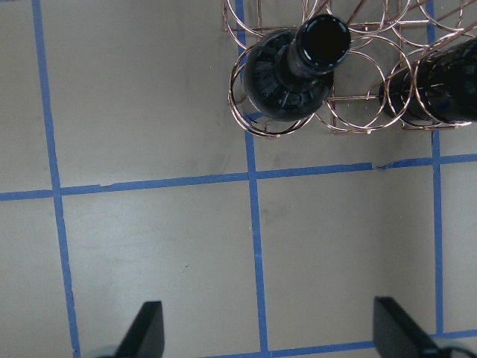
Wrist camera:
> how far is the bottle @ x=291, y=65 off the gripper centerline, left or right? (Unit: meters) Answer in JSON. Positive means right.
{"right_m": 0.018}
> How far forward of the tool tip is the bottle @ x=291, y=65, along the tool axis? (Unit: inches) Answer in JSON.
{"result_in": 2.3}
